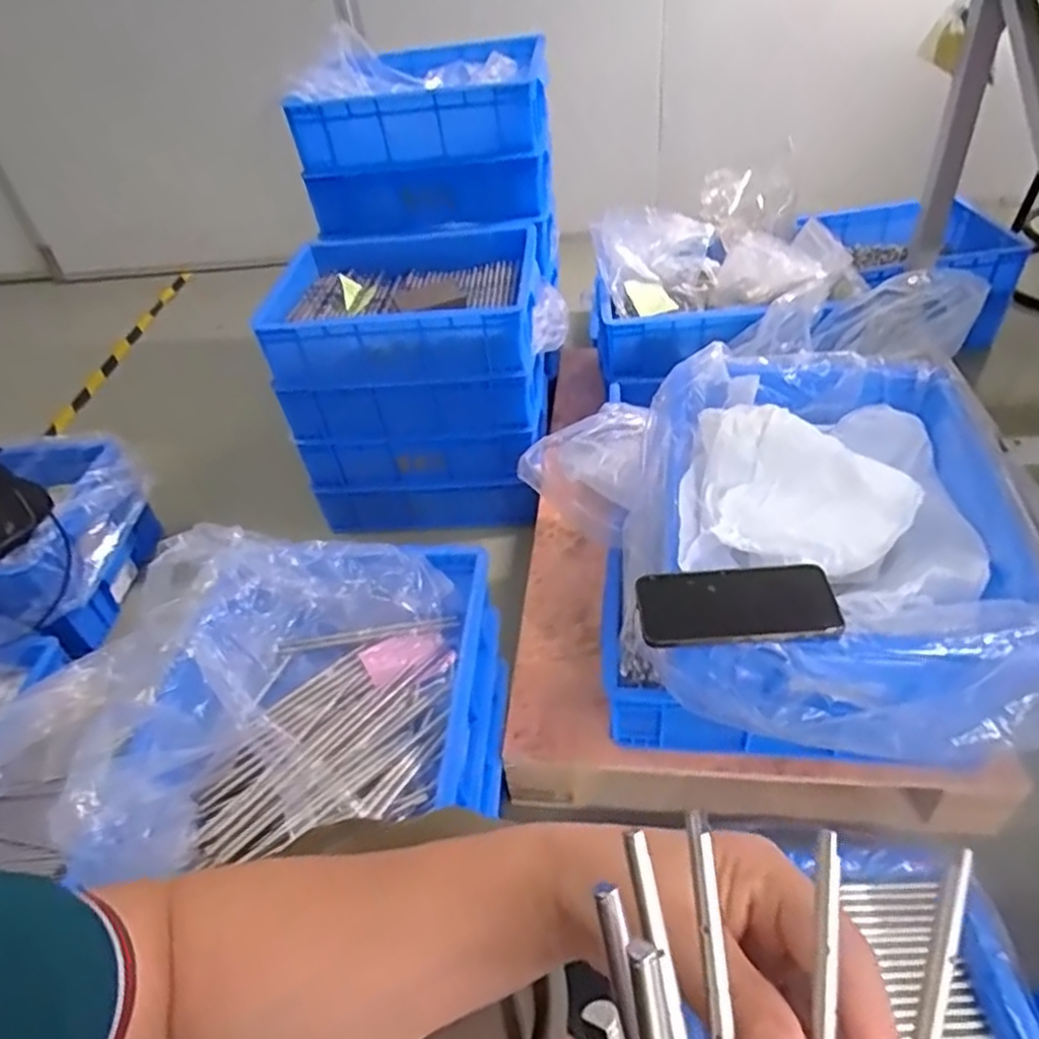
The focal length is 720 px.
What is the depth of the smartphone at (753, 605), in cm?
61.7
